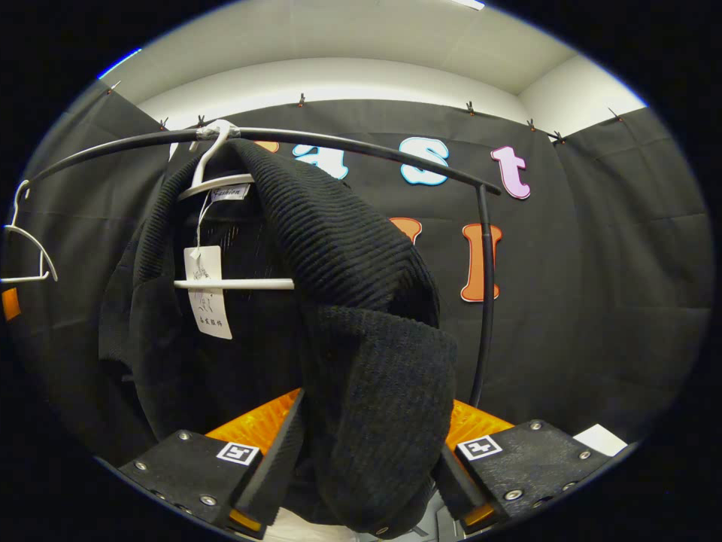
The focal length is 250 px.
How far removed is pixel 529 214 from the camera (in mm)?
786

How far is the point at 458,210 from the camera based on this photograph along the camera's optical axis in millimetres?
790

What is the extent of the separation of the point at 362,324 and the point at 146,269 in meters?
0.20

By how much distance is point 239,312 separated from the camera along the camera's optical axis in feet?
0.60

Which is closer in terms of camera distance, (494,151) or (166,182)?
(166,182)

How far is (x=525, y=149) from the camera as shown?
817mm

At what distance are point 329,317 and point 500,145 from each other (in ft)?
3.92

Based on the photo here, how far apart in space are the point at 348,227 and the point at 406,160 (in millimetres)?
258

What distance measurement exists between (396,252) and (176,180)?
0.22m

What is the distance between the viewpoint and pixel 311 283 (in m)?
0.09

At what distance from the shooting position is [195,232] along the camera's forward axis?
18.2cm

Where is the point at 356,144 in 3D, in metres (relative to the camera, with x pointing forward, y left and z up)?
(0.260, 0.005, 0.179)

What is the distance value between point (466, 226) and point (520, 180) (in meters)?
0.41

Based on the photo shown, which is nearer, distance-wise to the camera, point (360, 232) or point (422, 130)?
point (360, 232)

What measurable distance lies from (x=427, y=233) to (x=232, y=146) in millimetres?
719

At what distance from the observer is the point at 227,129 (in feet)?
0.60

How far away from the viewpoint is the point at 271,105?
3.007ft

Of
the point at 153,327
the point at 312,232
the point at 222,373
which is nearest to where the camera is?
the point at 312,232

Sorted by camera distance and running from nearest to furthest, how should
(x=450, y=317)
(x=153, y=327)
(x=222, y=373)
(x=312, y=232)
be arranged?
(x=312, y=232), (x=153, y=327), (x=222, y=373), (x=450, y=317)

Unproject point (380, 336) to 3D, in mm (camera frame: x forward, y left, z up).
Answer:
(81, -7, -26)

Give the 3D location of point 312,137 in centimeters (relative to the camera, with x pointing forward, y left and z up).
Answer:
(23.8, 5.5, 17.9)

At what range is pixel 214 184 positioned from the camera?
0.17 metres
